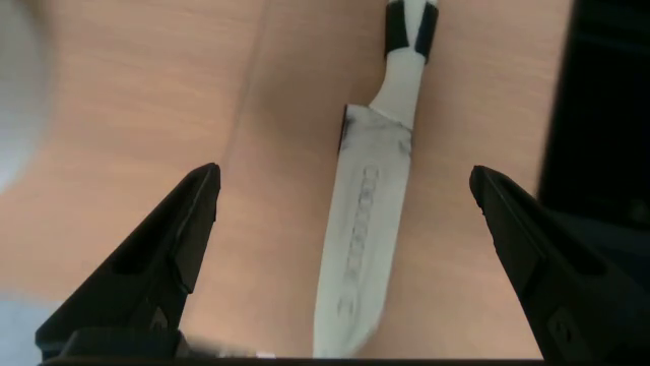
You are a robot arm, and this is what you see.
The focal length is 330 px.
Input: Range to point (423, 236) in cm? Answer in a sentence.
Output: It's roughly 19.7 centimeters from the lens.
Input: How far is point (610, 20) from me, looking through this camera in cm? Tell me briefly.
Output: About 20.8 centimeters.
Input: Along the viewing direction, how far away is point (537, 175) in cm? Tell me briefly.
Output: Depth: 20.0 centimeters.
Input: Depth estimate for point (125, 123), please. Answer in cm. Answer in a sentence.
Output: It's about 20.7 centimeters away.
